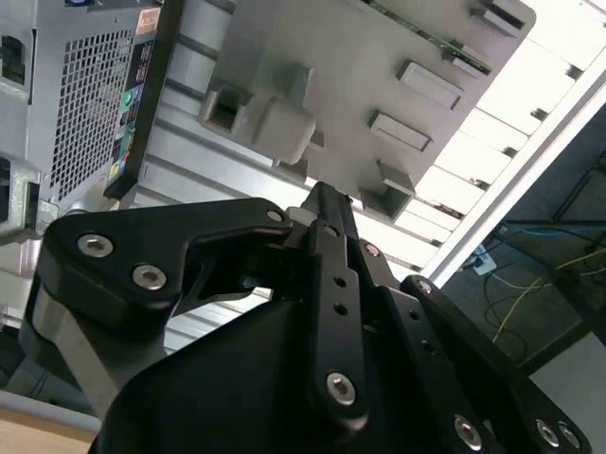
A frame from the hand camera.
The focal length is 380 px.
Prompt: What is the distance between the camera and the spot at pixel (365, 66), in inches?
Response: About 12.3 in

Prompt: What is the distance between the camera and the spot at pixel (464, 323), in inches?
Response: About 4.4 in

Prompt: What is the distance between the camera and the spot at pixel (478, 192), in inches?
Response: About 14.9 in

Prompt: What is the distance between the camera and the spot at pixel (308, 295), in inches?
Response: About 3.6 in

Prompt: What is the distance between the camera and the spot at pixel (321, 139), in inches?
Response: About 12.8 in

Prompt: What is the distance between the camera and the spot at pixel (135, 283), in inches?
Response: About 2.8 in

Prompt: So is the spot at pixel (329, 114) further from the camera than 21 in, would you say?
Response: No

Prompt: Find the distance between the spot at pixel (478, 192) and the spot at pixel (308, 295). Report lengths in inches.
Response: About 13.4 in

